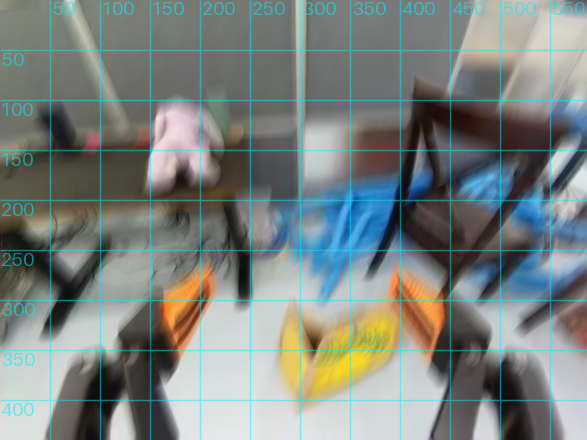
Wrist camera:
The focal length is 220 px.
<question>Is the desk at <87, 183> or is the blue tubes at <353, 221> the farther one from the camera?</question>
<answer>The blue tubes.</answer>
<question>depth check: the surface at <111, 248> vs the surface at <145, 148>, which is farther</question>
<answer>The surface at <111, 248>.</answer>
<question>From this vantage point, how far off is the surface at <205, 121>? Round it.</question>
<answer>75 cm.</answer>
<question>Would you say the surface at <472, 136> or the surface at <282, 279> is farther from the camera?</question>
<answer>The surface at <282, 279>.</answer>
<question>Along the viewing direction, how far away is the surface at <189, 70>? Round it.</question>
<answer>92 cm.</answer>
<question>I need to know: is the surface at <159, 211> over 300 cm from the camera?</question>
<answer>No.</answer>
